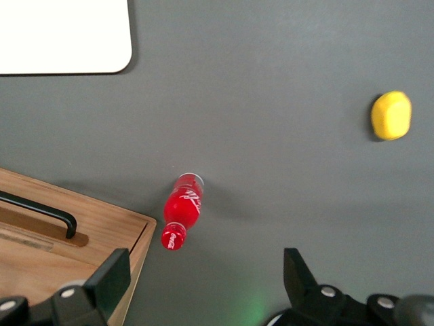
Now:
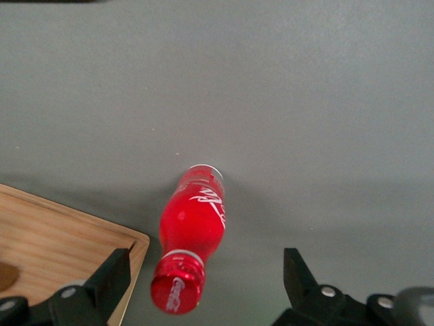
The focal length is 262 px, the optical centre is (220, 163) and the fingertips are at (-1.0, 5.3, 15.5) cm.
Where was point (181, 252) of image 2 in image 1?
[174, 223]
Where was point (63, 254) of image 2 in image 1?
[108, 229]
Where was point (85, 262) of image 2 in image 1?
[121, 234]
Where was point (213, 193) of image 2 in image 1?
[193, 193]
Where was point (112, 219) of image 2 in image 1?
[132, 209]
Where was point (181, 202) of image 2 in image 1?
[175, 199]
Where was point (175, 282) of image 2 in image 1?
[171, 235]
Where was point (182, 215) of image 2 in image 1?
[175, 205]
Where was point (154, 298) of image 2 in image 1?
[162, 242]
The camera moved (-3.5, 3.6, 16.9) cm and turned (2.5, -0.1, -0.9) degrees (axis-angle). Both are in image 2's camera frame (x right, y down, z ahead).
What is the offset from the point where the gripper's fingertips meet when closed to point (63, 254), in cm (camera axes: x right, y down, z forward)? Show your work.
In image 1: (108, 229)
Lens distortion: small
Without the rotation = (108, 229) rotated by (-2.5, 0.1, 0.9) degrees = (106, 239)
Parallax in x = 106 - 63 = 43 px
Pixels from centre = 106 - 220 = -114 px
Depth = (focal length · move right - pixels from centre · move ahead) / parallax = (262 · (-3.5) - (-114) · 16.9) / 43 = (-917 - (-1926.6)) / 43 = 1009.6 / 43 = 23.5 cm
Right of the camera ≈ -14.2 cm
Down from the camera ≈ 8.3 cm
Offset = (right, down, depth) - fingertips = (-14.2, 8.3, 23.5) - (-1.0, 5.3, 15.5) = (-13.2, 3.0, 8.0) cm
Between the fingers? no
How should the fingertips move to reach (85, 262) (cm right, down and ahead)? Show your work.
In image 1: (121, 234)
Lens distortion: small
Without the rotation = (121, 234) rotated by (-2.5, 0.1, 0.9) degrees = (119, 245)
Parallax in x = 119 - 85 = 34 px
Pixels from centre = 119 - 220 = -101 px
Depth = (focal length · move right - pixels from centre · move ahead) / parallax = (262 · (-3.5) - (-101) · 16.9) / 34 = (-917 - (-1706.9)) / 34 = 789.9 / 34 = 23.2 cm
Right of the camera = (x - centre x) · depth / focal length = (85 - 220) · 23.2 / 262 = -12.0 cm
Down from the camera = (y - centre y) · depth / focal length = (262 - 163) · 23.2 / 262 = 8.8 cm
Offset = (right, down, depth) - fingertips = (-12.0, 8.8, 23.2) - (-1.0, 5.3, 15.5) = (-11.0, 3.5, 7.7) cm
Between the fingers? no
